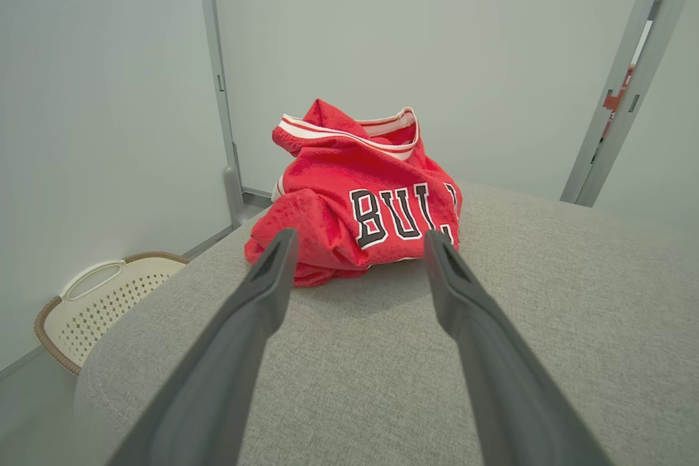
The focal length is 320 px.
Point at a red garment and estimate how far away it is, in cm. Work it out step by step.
Pixel: (365, 193)
Edge pixels: (274, 189), (460, 207)
Apparent size = sqrt((460 - 274)^2 + (207 - 189)^2) = 187 px
Actual size ≈ 17.1 cm
Depth = focal length * actual size / apparent size = 320 * 17.1 / 187 = 29.3 cm
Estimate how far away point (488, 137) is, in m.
0.749
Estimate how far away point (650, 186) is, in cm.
66.1
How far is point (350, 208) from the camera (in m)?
0.253
